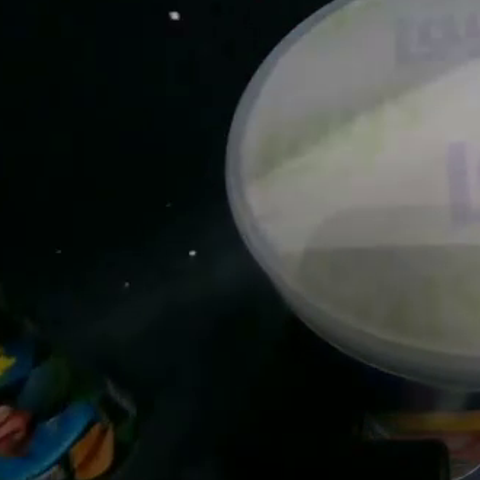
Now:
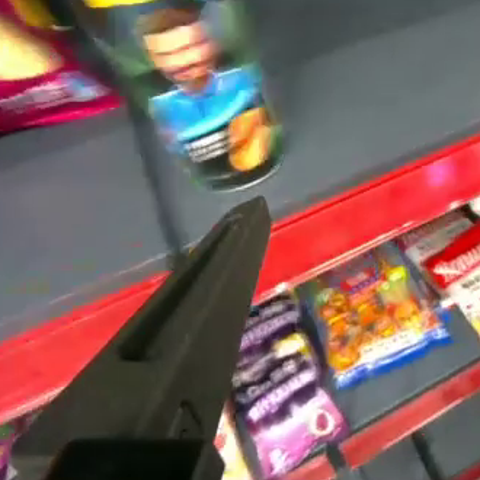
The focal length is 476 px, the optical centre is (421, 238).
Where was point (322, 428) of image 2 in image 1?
out of view
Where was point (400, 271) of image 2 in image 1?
out of view
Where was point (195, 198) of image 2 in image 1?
out of view
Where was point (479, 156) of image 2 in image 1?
out of view
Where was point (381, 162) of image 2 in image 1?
out of view
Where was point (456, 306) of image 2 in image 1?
out of view
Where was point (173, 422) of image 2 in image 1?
on the gripper
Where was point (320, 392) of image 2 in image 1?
out of view
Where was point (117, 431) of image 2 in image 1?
on the gripper
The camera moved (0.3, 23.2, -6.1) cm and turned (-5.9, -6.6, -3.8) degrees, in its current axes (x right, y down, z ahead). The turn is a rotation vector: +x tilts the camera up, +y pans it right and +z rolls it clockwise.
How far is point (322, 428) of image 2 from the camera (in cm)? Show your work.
Match in image 1: out of view, so can't triangulate
Depth by eye ≈ 59.3 cm
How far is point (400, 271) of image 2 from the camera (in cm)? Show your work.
Match in image 1: out of view, so can't triangulate
Depth by eye ≈ 70.3 cm
